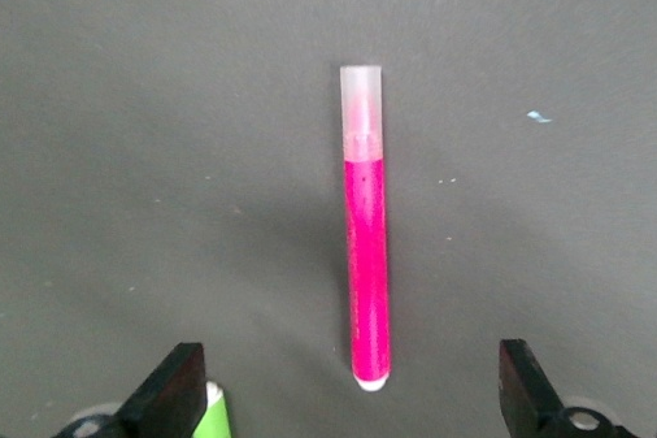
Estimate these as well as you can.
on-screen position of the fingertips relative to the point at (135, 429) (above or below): above
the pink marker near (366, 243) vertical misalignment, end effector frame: 0.04 m up
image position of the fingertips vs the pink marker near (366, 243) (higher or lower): lower
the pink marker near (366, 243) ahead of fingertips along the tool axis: 0.03 m
